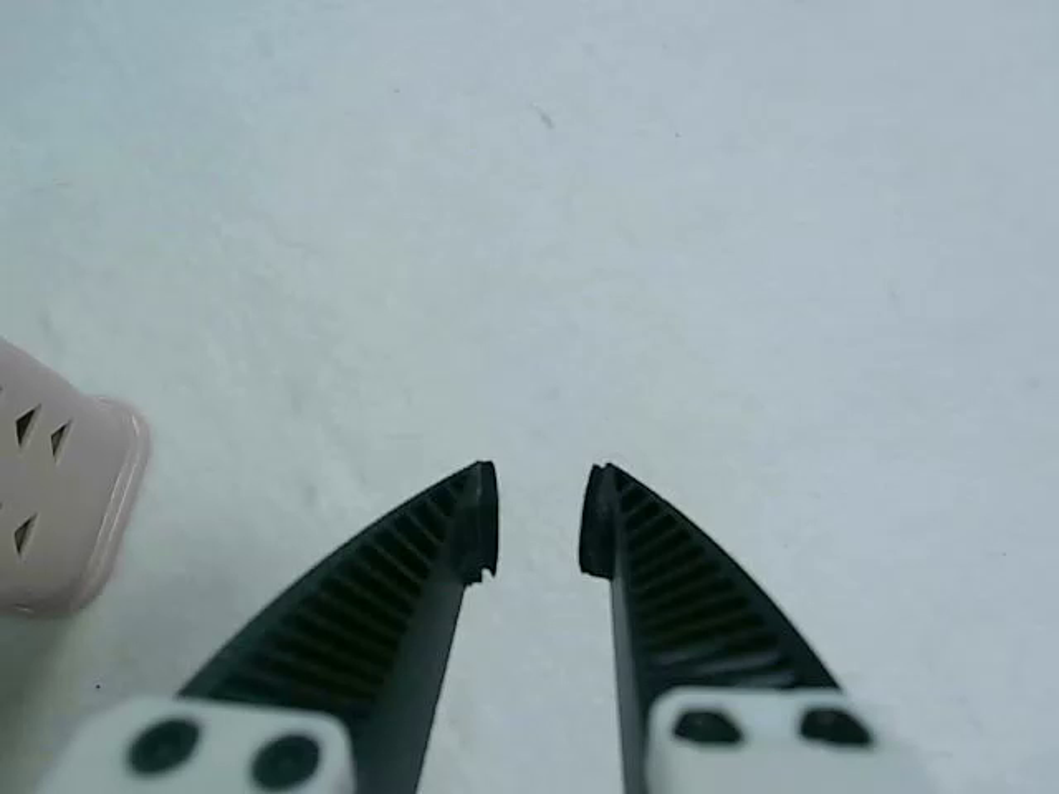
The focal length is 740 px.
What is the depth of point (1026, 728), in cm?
25.2
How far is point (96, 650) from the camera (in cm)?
23.7
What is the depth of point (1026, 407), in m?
0.292
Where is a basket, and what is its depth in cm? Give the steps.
Position in the image: (58, 497)
Opposite edges: (75, 387), (75, 611)
Size in pixels = 611 - 387 = 224 px
Real size ≈ 7.0 cm
Depth = focal length * real size / size in pixels = 740 * 7.0 / 224 = 23.1 cm
